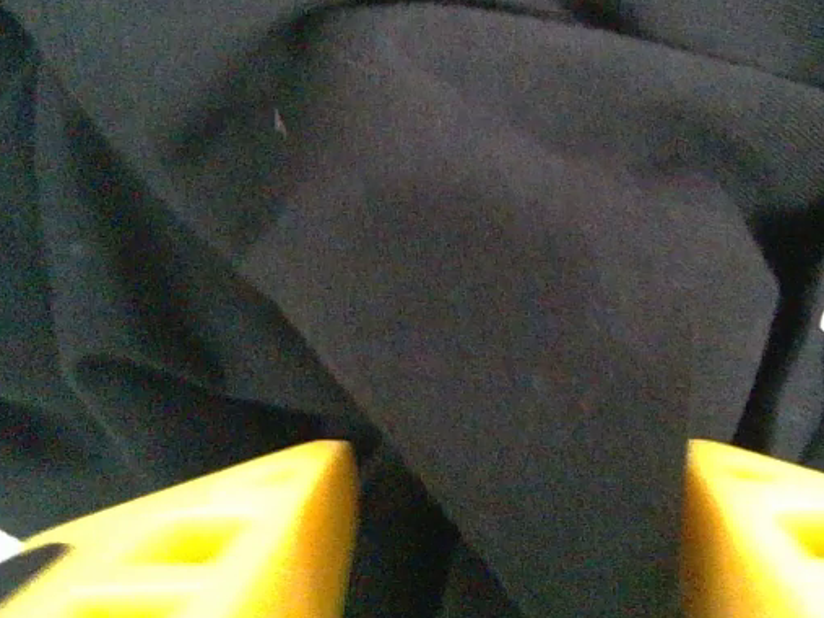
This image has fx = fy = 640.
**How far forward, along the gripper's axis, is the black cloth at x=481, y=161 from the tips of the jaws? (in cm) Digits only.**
1.1

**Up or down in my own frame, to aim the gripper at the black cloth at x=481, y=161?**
up

